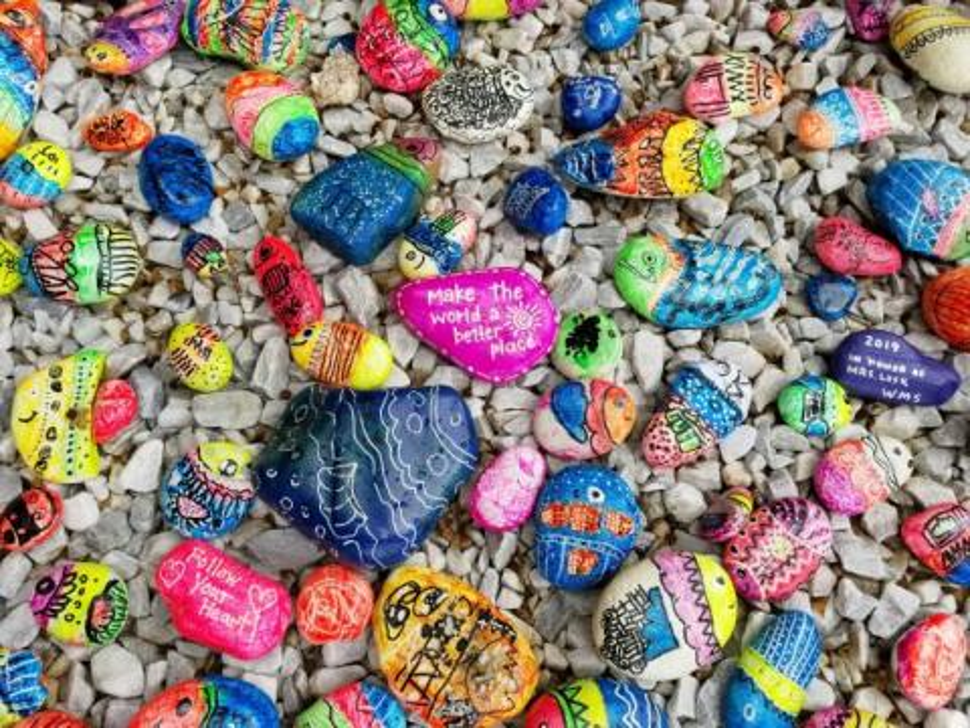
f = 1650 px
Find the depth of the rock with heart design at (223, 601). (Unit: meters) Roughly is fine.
0.93 metres
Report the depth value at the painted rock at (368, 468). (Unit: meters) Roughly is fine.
0.95 metres
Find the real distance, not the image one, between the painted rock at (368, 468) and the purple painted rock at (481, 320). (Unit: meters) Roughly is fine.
0.11 metres
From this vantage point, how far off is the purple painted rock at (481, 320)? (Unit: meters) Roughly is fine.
0.99 metres
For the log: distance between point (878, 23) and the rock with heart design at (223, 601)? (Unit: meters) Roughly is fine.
0.58 metres
